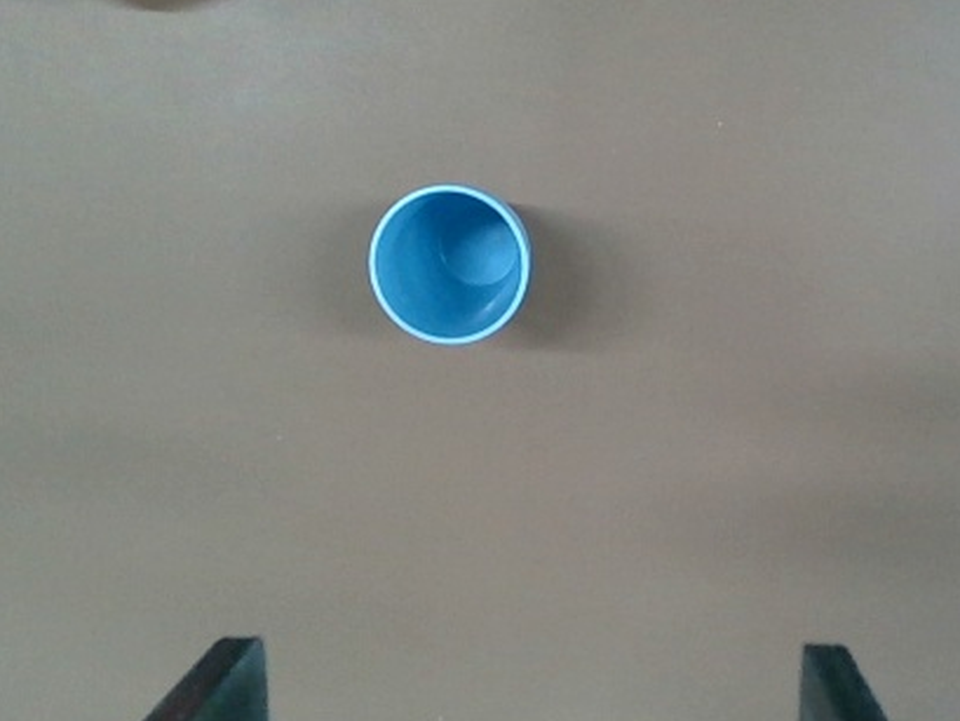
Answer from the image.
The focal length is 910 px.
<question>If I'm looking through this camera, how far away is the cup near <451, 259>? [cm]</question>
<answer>Around 55.2 centimeters</answer>
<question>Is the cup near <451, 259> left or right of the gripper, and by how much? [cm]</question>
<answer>Left: 7.6 centimeters</answer>
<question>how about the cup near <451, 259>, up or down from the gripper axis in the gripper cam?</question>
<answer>Up</answer>
